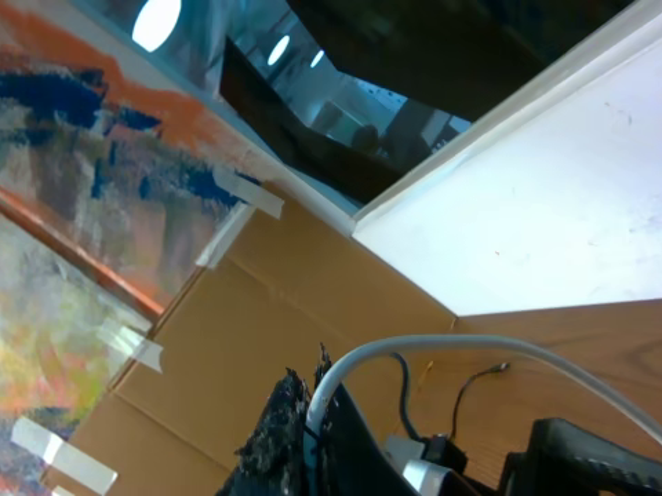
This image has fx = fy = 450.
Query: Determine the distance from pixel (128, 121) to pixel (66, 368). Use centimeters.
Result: 57.7 centimeters.
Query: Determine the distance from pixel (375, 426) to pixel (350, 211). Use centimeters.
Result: 52.2 centimeters.
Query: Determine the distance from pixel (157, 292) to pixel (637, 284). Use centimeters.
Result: 89.1 centimeters.
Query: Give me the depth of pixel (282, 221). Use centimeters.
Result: 109.8 centimeters.
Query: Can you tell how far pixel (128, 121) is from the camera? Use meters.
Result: 1.032 meters.
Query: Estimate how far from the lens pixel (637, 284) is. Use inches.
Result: 27.5 inches.
